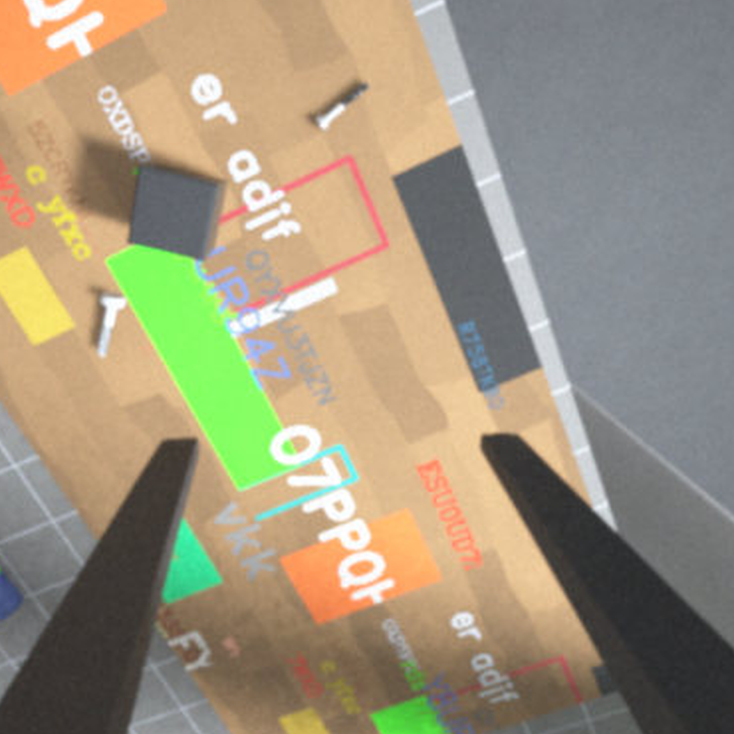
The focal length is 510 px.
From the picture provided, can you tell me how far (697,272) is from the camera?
1045 millimetres

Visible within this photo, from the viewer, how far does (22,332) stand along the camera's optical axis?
211mm

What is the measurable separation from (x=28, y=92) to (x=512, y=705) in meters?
0.405

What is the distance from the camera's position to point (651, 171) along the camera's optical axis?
0.953 m

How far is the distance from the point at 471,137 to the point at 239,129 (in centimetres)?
9.6

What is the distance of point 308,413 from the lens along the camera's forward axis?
9.71 inches

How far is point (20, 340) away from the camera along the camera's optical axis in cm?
21.2

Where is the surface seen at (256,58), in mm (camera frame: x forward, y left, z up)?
(182, 43, 121)

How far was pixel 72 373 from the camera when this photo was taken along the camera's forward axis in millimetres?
222

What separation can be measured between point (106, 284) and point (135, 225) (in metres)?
0.049

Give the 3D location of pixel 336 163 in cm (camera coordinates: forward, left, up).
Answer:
(20.2, 1.3, 8.5)

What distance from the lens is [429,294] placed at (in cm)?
23.1

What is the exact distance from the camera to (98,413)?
0.232 meters
